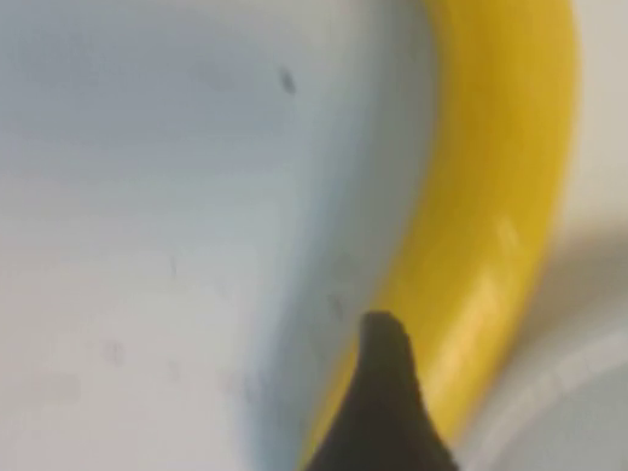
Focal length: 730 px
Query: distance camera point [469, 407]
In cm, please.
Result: ~20.5cm
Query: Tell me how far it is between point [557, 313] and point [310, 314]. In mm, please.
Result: ~73mm
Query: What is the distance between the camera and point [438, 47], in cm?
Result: ~21.3cm
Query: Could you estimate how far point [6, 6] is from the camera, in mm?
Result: ~238mm
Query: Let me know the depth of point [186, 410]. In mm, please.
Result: ~230mm
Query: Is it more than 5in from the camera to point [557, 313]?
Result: Yes
